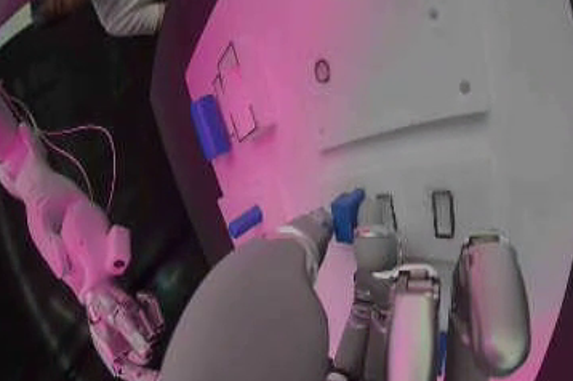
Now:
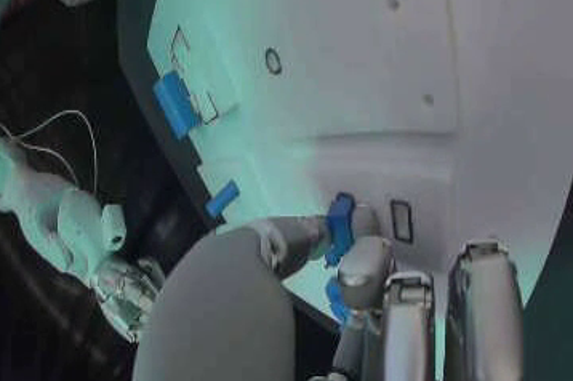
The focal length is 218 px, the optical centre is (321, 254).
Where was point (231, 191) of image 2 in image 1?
[254, 215]
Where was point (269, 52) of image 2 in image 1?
[320, 62]
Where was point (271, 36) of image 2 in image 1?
[324, 48]
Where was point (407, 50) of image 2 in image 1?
[442, 50]
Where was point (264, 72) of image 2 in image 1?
[312, 82]
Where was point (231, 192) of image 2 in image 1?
[253, 217]
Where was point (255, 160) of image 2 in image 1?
[285, 180]
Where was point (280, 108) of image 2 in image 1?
[323, 115]
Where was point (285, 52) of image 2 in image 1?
[335, 61]
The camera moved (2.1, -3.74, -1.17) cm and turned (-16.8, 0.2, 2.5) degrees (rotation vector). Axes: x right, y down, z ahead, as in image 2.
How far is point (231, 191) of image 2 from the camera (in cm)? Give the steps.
Match in image 1: (254, 215)
Lens distortion: too large to triangulate
Estimated depth ≈ 20.9 cm
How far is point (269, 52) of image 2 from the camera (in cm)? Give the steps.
Match in image 1: (320, 62)
Lens distortion: too large to triangulate
Estimated depth ≈ 9.5 cm
